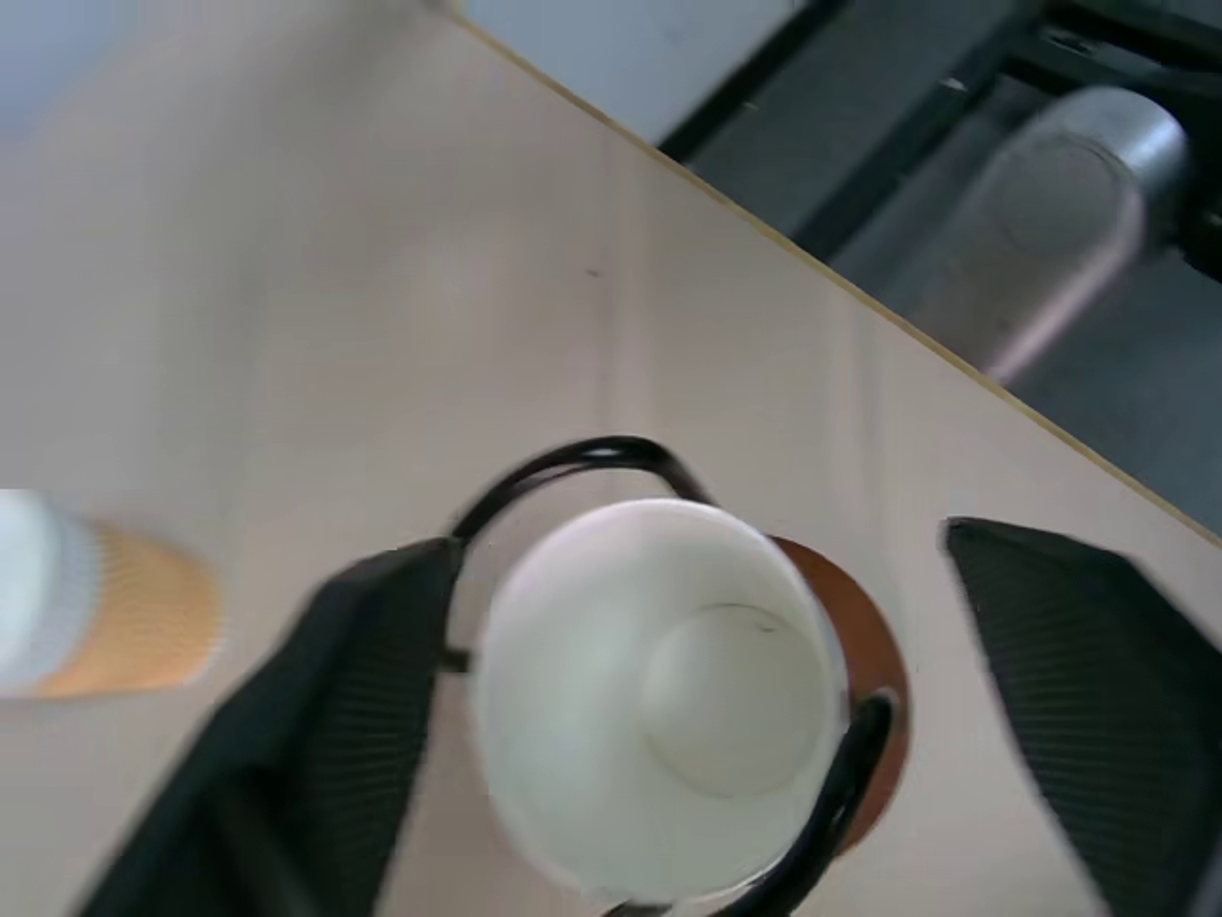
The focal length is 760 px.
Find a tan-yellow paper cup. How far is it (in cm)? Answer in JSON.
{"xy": [107, 610], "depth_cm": 27.1}
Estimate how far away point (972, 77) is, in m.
0.96
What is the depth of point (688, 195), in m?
0.30
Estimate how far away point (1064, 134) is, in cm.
36.0
